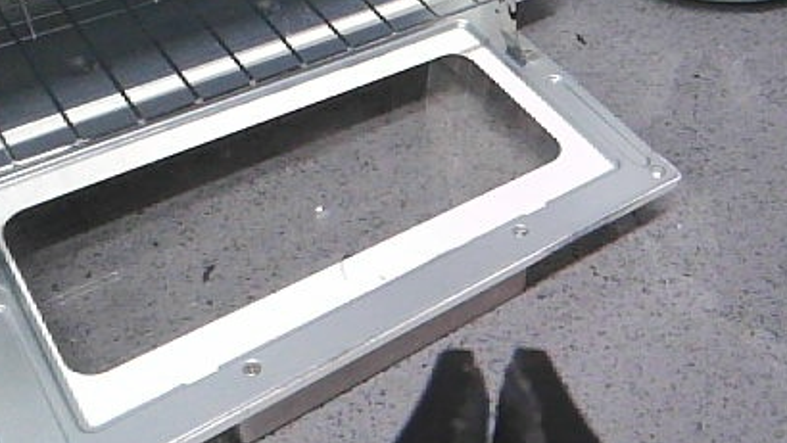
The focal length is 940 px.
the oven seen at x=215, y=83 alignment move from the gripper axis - 12.3 centimeters left, 5.1 centimeters down
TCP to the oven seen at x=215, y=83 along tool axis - 32.0 centimeters
